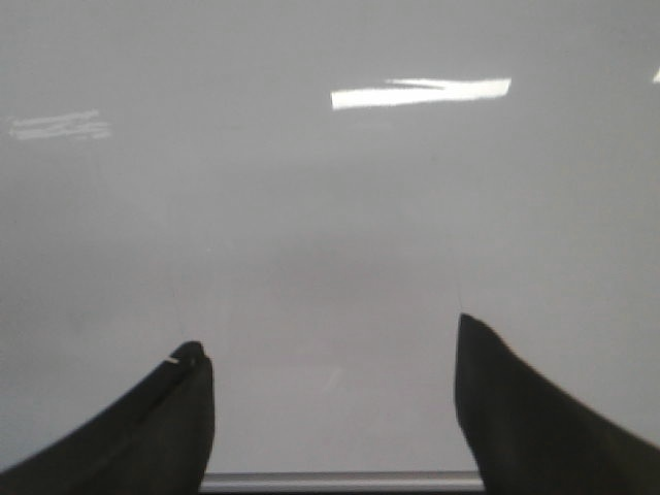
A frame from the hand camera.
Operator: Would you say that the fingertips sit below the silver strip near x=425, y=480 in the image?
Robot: No
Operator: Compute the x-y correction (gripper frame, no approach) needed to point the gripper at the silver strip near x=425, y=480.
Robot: Right 8.0 cm; down 28.2 cm
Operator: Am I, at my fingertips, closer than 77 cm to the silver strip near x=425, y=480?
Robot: Yes
